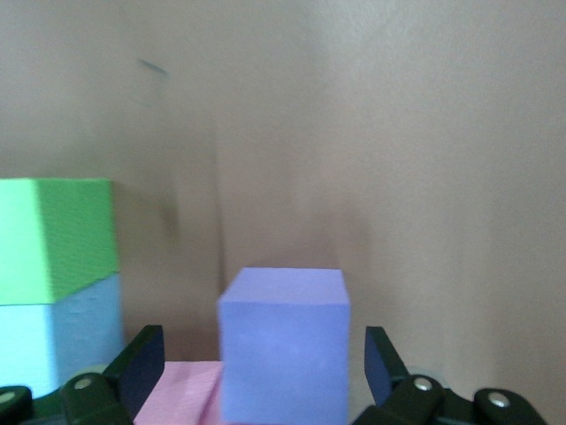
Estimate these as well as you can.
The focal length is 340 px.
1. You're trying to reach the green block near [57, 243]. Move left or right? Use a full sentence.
Measured against the claw, the green block near [57, 243] lies left.
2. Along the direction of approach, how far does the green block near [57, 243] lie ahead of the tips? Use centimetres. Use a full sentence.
To be level with the green block near [57, 243], the gripper must still advance 0.8 centimetres.
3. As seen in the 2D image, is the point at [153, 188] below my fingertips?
No.
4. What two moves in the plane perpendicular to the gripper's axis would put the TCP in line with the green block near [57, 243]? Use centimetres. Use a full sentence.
In the tool frame, pointing the fingers straight at the green block near [57, 243] calls for a shift of 10.3 centimetres left and 4.8 centimetres up.
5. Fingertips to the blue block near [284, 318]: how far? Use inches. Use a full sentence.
The Euclidean distance from the gripper fingertips to the blue block near [284, 318] is 1.1 inches.
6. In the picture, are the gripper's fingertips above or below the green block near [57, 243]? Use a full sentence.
In the picture, the gripper's fingertips are below the green block near [57, 243].
